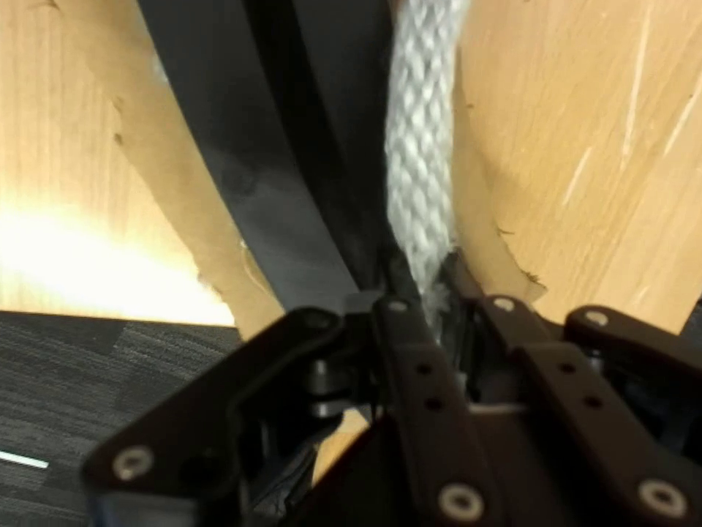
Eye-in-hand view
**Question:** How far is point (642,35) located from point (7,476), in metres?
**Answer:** Estimated: 1.573 m.

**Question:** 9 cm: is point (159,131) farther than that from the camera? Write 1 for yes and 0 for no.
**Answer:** 1

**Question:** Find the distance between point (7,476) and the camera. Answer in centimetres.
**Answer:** Somewhere near 130.2 cm.

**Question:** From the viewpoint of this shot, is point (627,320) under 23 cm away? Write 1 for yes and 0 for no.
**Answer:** 1

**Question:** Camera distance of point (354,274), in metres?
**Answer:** The camera is 0.180 m from point (354,274).

